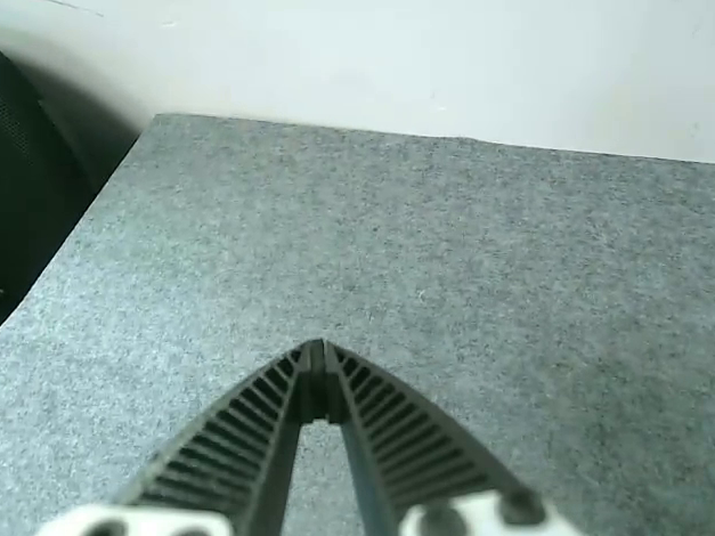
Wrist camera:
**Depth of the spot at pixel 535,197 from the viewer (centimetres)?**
47.3

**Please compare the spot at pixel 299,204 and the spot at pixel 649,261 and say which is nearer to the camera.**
spot at pixel 649,261

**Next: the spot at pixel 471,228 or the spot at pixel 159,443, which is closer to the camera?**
spot at pixel 159,443

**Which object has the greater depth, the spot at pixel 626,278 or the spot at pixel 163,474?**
spot at pixel 626,278

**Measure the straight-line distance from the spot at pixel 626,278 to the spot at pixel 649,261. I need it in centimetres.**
2.6

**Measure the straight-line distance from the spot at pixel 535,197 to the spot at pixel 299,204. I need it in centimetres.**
22.4

